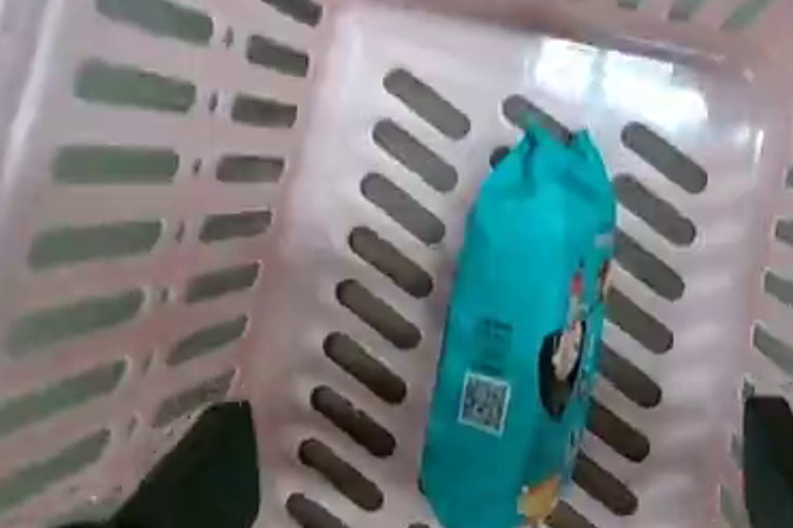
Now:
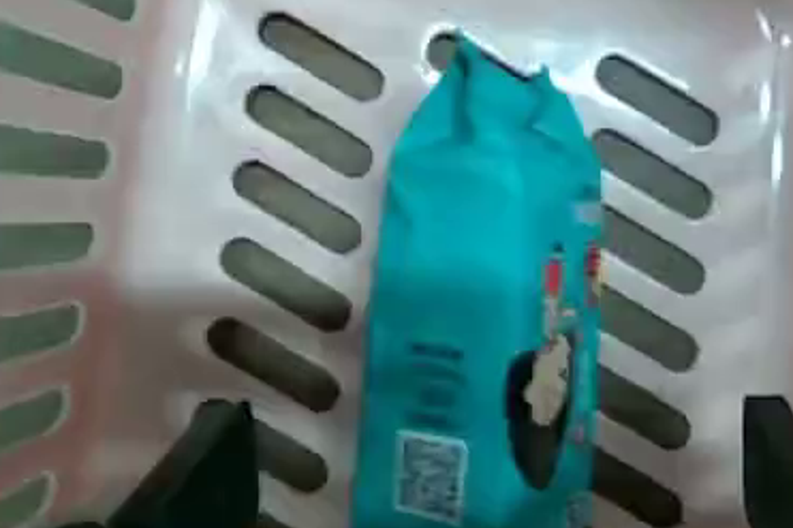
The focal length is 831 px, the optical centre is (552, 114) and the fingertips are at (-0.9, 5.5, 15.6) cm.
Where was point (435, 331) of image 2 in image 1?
[495, 312]
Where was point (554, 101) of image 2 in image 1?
[590, 157]
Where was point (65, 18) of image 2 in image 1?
[272, 83]
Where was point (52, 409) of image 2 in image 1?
[241, 326]
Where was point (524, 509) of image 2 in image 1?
[543, 432]
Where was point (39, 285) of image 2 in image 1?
[241, 249]
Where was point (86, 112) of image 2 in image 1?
[277, 139]
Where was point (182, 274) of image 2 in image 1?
[322, 244]
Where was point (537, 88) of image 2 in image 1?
[580, 151]
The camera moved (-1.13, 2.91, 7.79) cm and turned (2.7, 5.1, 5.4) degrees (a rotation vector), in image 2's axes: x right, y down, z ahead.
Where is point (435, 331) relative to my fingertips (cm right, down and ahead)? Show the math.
Match in image 1: (495, 312)
Lens distortion: small
With the camera's turn undone = (495, 312) rotated by (-2.7, -5.1, -5.4) degrees = (440, 364)
Disparity in y = 364 - 331 = 33 px
Pixels from centre = 364 - 114 = 250 px
Depth = (focal length · move down - pixels from centre · move ahead) / disparity = (831 · 2.91 - 250 · 7.79) / 33 = (2418.21 - 1947.5) / 33 = 470.71 / 33 = 14.3 cm
Right of the camera = (x - centre x) · depth / focal length = (435 - 552) · 14.3 / 831 = -2.0 cm
Down from the camera = (y - centre y) · depth / focal length = (331 - 114) · 14.3 / 831 = 3.7 cm
From the fingertips = (right, down, depth) - fingertips = (-2.0, 3.7, 14.3) - (-0.9, 5.5, 15.6) = (-1.1, -1.8, -1.3) cm
Between the fingers? no
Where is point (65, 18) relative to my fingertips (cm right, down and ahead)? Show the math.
Match in image 1: (272, 83)
Lens distortion: small
With the camera's turn undone = (272, 83) rotated by (-2.7, -5.1, -5.4) degrees = (187, 153)
Disparity in y = 153 - 18 = 135 px
Pixels from centre = 153 - 114 = 39 px
Depth = (focal length · move down - pixels from centre · move ahead) / disparity = (831 · 2.91 - 39 · 7.79) / 135 = (2418.21 - 303.81) / 135 = 2114.4 / 135 = 15.7 cm
Right of the camera = (x - centre x) · depth / focal length = (65 - 552) · 15.7 / 831 = -9.2 cm
Down from the camera = (y - centre y) · depth / focal length = (18 - 114) · 15.7 / 831 = -1.8 cm
From the fingertips = (right, down, depth) - fingertips = (-9.2, -1.8, 15.7) - (-0.9, 5.5, 15.6) = (-8.3, -7.3, 0.1) cm
Between the fingers? no
